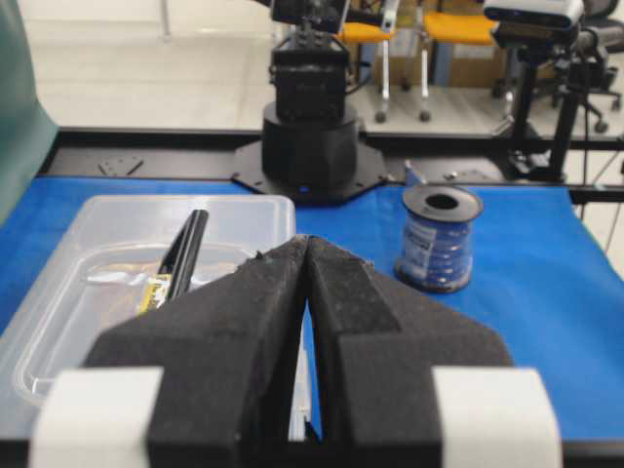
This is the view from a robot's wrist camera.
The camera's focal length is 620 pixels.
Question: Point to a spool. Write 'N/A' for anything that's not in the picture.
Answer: (x=439, y=237)

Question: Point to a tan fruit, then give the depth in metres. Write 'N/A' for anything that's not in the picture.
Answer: N/A

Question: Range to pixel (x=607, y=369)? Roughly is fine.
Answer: ~0.09 metres

